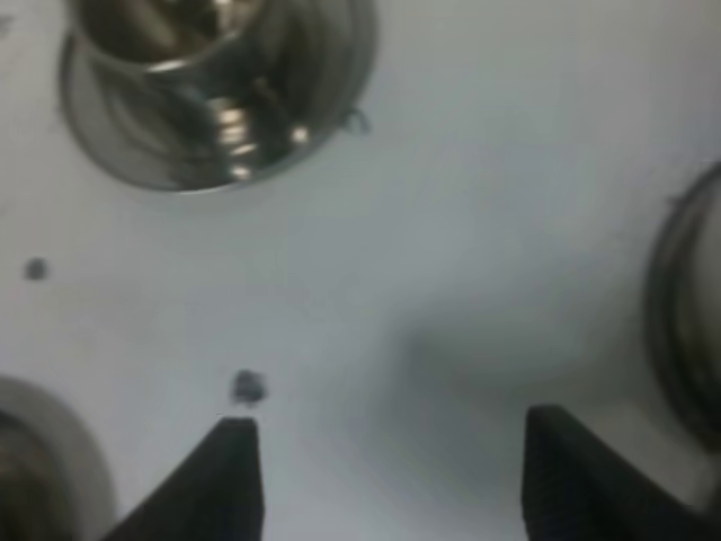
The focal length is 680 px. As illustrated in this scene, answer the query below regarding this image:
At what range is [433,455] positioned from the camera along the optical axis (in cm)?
17.5

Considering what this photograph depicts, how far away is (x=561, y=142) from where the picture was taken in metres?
0.190

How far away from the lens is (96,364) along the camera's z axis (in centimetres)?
19.7

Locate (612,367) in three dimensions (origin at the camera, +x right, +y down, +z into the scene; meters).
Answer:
(0.062, 0.024, 0.173)

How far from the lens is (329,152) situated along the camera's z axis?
201mm

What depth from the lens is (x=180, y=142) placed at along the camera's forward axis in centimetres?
19.8

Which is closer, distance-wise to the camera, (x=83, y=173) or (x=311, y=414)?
(x=311, y=414)

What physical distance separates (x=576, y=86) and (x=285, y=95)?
3.22 inches

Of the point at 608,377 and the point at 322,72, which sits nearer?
the point at 608,377

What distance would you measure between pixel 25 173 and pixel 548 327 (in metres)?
0.165

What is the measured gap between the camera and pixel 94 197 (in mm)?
210

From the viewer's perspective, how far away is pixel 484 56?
0.659 ft

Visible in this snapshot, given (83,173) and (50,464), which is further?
(83,173)

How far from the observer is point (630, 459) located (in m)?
0.167

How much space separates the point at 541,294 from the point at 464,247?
0.078 feet

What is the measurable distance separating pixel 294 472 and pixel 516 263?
8.0 cm

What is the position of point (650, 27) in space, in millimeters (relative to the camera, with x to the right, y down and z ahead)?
(80, -68, 194)

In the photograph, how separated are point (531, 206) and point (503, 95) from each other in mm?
35

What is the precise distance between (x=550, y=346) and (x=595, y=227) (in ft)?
0.112

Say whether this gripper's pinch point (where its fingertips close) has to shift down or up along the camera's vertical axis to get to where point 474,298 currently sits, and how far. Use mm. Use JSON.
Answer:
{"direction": "up", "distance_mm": 23}

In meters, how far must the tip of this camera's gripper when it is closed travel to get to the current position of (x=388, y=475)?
0.060

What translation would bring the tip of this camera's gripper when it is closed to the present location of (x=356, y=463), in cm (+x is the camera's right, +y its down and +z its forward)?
(-0.4, 2.0, 5.7)

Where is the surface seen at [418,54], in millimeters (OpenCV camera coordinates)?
(16, -65, 205)

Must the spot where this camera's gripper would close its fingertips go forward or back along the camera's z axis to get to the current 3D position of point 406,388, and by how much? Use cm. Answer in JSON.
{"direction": "forward", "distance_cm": 6.0}

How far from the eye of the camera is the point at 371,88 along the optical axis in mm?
205
